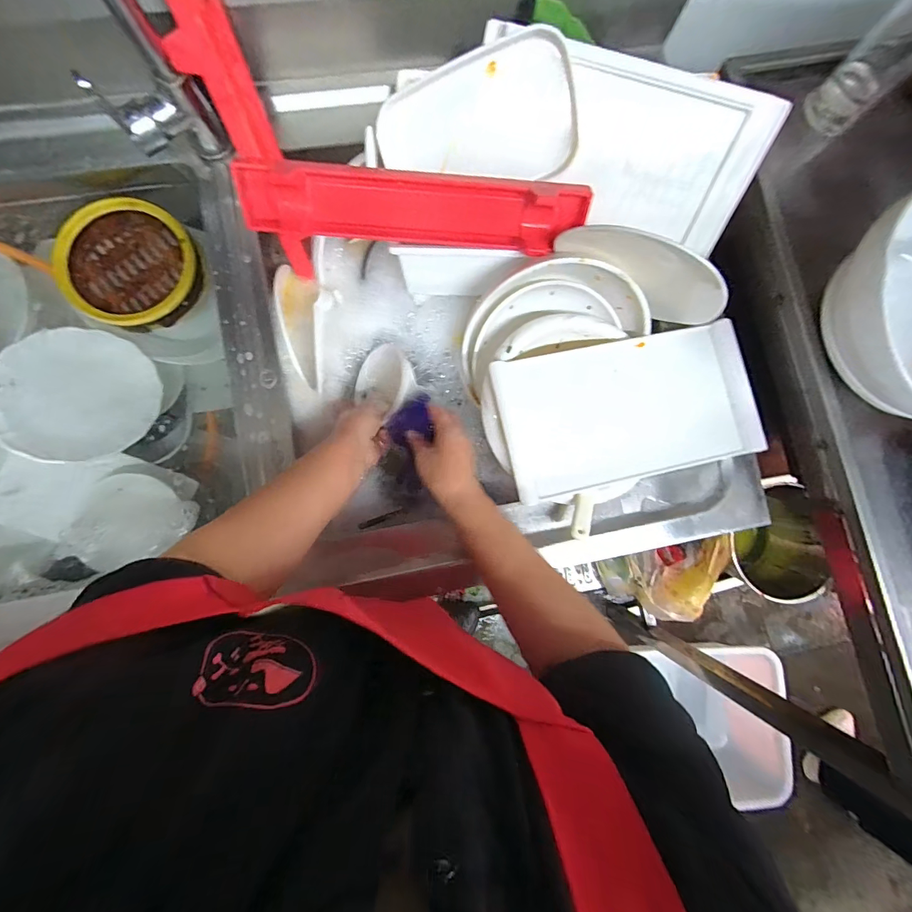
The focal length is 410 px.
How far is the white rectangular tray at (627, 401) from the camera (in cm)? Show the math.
Edge pixels: (503, 438), (749, 381)
True size ≈ 32.0 cm
Size in pixels = √((749 − 503)² + (438 − 381)²) = 253 px
Depth = focal length × true size / size in pixels = 410 × 32.0 / 253 = 51.9 cm
